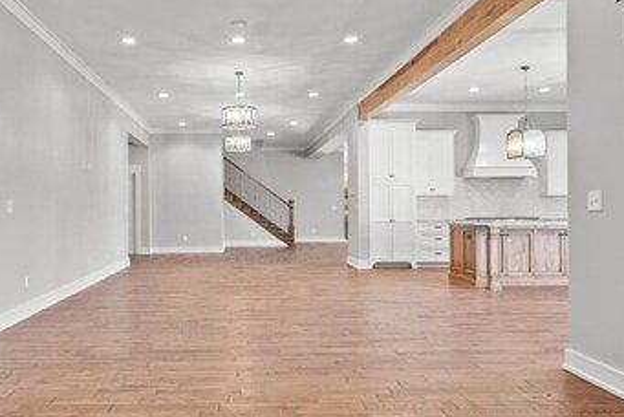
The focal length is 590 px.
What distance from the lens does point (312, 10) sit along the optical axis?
19.4 feet

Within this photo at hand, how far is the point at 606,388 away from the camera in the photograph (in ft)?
12.3

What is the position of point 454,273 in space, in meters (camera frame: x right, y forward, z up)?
(2.11, 9.34, -0.98)

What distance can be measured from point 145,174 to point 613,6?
465 inches

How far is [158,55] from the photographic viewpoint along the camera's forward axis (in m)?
7.37

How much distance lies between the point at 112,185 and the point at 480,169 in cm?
657

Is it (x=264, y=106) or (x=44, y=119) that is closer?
(x=44, y=119)

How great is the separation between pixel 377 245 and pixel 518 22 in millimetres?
5132

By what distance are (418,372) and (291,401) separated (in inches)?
41.8

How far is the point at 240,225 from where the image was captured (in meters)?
17.8

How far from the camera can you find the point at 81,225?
7937mm

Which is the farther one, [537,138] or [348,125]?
[348,125]

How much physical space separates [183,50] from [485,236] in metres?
4.76

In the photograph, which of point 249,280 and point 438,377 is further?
point 249,280

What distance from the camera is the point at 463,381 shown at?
3.89 m

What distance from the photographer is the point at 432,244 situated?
11.2 metres

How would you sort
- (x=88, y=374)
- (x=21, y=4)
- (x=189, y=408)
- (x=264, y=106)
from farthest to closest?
(x=264, y=106) → (x=21, y=4) → (x=88, y=374) → (x=189, y=408)

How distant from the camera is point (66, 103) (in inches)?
280

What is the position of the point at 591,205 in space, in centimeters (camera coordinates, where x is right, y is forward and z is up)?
(170, 392, 2)

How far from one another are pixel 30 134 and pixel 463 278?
20.6 ft

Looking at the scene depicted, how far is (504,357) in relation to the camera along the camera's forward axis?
4.54 metres

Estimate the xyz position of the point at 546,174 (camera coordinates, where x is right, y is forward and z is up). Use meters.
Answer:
(4.07, 11.09, 0.61)

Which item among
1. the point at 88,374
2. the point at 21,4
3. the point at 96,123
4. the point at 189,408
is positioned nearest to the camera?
the point at 189,408
